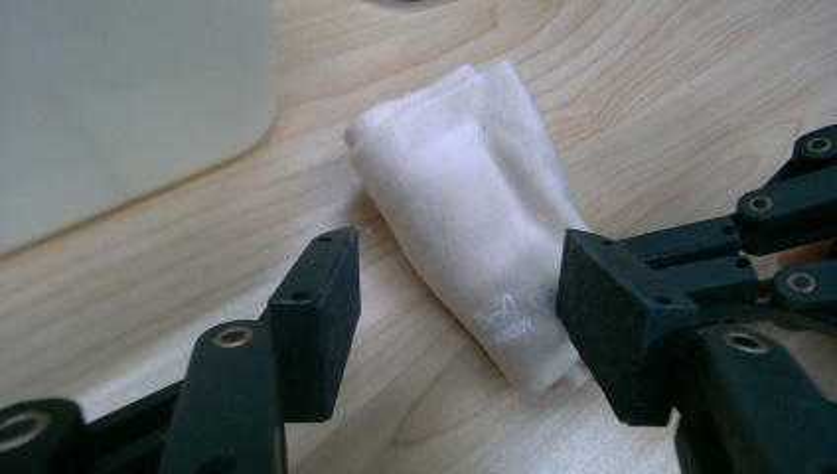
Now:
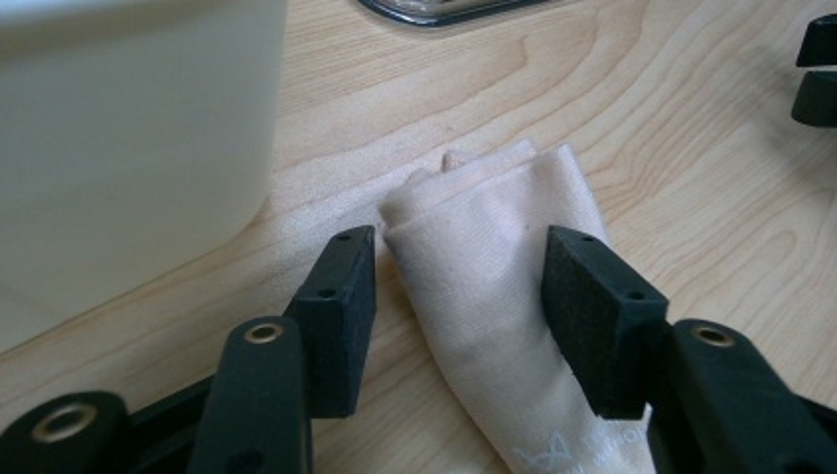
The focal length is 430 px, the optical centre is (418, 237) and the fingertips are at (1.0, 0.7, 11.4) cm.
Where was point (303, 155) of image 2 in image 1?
[303, 97]
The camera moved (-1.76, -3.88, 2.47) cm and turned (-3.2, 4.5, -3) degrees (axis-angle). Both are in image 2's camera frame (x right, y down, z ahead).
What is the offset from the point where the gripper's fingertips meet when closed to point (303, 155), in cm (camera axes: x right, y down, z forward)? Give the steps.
Same point in image 1: (303, 97)
Lens distortion: small
With the camera's turn undone = (303, 97) rotated by (3.2, -4.5, 3) degrees = (272, 59)
Disparity in y = 59 - 155 = -96 px
Pixels from centre = 59 - 237 = -178 px
Depth = (focal length * move down - pixels from centre * move ahead) / disparity = (430 * (-3.88) - (-178) * 2.47) / (-96) = (-1668.4 - (-439.66)) / (-96) = -1228.74 / (-96) = 12.8 cm
Right of the camera = (x - centre x) * depth / focal length = (303 - 418) * 12.8 / 430 = -3.4 cm
Down from the camera = (y - centre y) * depth / focal length = (155 - 237) * 12.8 / 430 = -2.4 cm
From the fingertips = (right, down, depth) - fingertips = (-3.4, -2.4, 12.8) - (1.0, 0.7, 11.4) = (-4.4, -3.1, 1.4) cm
Between the fingers? no
